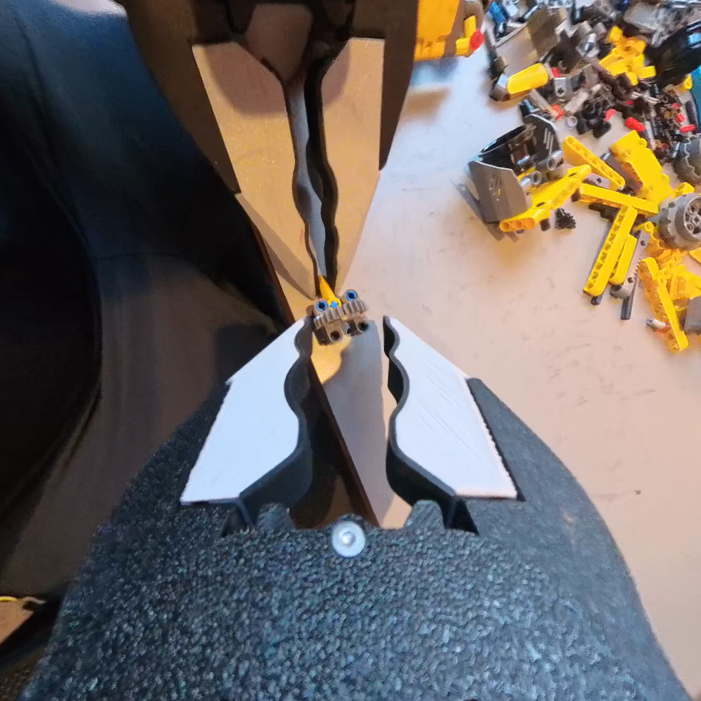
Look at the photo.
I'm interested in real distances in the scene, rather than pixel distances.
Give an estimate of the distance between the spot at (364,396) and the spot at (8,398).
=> 8.0 in
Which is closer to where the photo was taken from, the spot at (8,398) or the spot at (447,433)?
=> the spot at (447,433)
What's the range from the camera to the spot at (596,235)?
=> 8.4 in
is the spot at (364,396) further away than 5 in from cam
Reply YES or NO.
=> YES
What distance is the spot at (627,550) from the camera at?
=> 7.6 in
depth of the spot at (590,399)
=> 7.9 in
